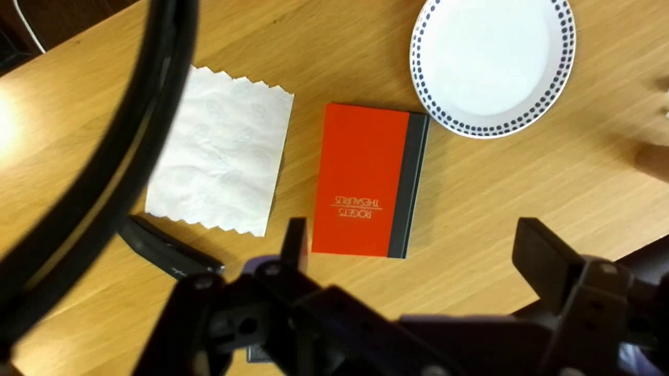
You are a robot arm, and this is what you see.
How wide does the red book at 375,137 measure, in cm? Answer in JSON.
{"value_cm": 15.7}
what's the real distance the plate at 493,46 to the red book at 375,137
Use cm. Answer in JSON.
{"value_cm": 23.8}
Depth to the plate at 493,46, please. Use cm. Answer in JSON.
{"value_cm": 60.0}
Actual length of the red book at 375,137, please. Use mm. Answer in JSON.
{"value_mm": 233}
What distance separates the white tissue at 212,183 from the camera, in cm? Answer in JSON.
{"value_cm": 61.4}
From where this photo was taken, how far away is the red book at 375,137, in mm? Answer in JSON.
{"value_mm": 580}
